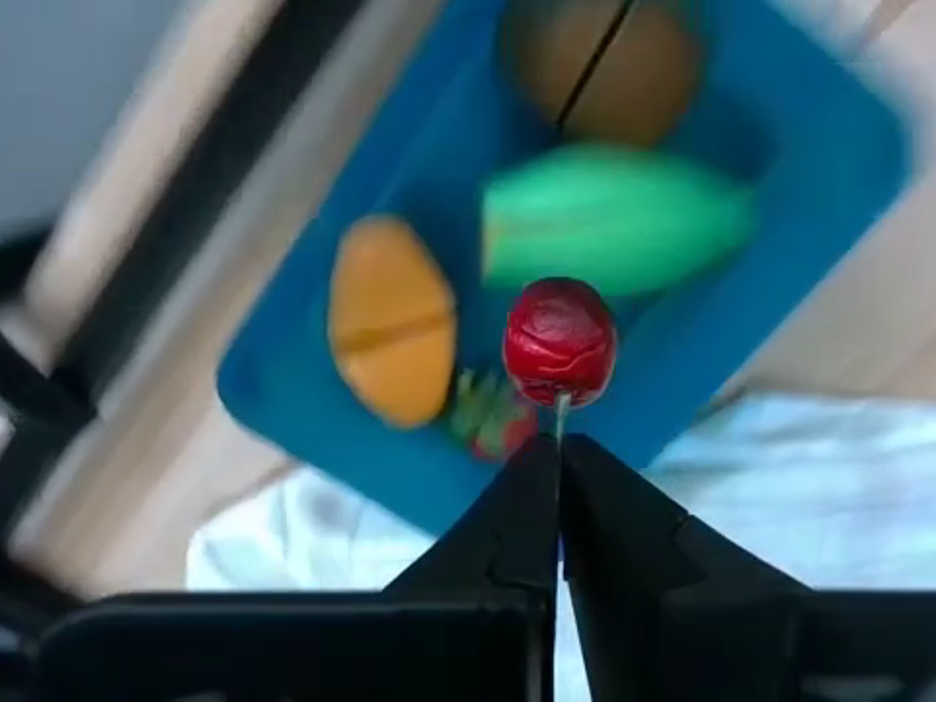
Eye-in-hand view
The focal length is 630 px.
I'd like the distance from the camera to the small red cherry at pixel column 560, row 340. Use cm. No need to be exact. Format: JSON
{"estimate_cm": 11}

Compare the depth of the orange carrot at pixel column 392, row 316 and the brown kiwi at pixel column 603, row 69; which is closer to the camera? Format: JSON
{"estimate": "brown kiwi"}

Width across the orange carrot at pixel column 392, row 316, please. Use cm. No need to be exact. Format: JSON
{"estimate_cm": 4}

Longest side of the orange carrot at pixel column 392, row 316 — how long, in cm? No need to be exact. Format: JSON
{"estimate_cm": 7}

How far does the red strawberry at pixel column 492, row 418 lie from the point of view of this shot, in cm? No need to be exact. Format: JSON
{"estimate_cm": 24}

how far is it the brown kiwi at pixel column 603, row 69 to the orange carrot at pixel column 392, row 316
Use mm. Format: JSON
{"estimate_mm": 102}

